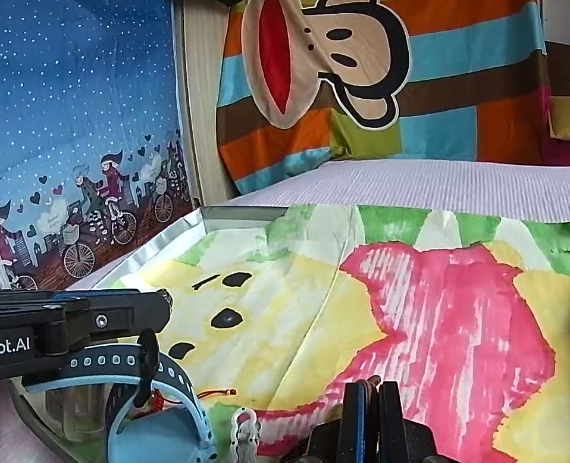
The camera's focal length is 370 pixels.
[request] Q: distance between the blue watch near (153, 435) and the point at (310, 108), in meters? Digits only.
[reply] 1.237
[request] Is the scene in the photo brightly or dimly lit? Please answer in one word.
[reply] Brightly
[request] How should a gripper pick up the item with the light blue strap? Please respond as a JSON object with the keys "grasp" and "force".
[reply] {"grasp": "close the jaws on the strap", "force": "gentle"}
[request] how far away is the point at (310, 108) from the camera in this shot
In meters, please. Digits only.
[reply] 1.253
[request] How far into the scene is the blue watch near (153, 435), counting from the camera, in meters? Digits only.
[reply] 0.145
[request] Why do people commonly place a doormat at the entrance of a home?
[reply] People place a doormat at the entrance so that dirt and moisture can be wiped from shoes before entering.
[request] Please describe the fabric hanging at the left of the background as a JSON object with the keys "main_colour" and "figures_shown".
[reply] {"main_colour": "blue", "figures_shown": "people with bicycles"}
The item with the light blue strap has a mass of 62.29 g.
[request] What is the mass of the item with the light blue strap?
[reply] The item with the light blue strap has a mass of 62.29 g.
